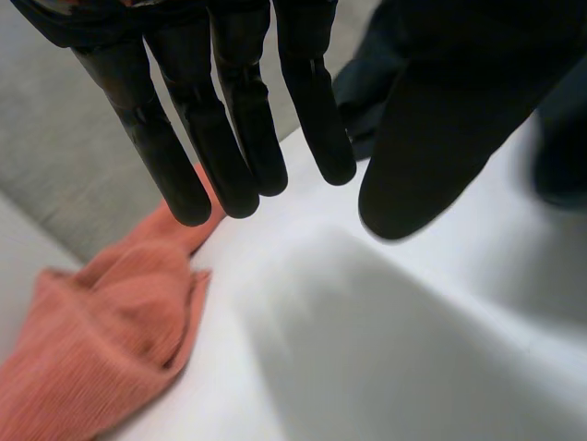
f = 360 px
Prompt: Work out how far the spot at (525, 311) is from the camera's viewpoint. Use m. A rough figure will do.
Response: 0.13 meters

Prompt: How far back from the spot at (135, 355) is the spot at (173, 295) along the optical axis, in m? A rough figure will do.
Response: 0.06 meters

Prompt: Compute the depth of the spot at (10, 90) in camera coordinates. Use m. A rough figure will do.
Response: 0.50 meters

